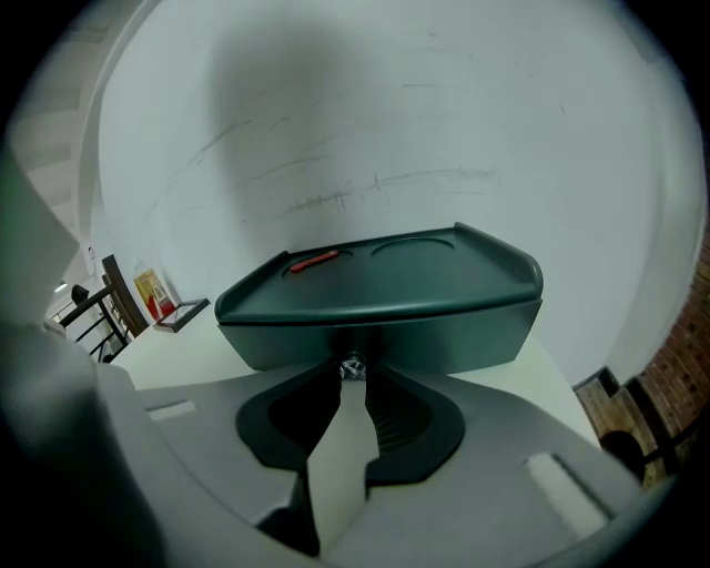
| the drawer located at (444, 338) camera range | 100 millimetres. |
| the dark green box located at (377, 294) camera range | 122 millimetres. |
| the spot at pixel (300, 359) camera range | 137 millimetres. |
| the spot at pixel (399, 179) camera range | 176 millimetres. |
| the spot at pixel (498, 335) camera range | 89 millimetres. |
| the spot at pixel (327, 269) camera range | 173 millimetres. |
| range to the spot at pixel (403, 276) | 133 millimetres. |
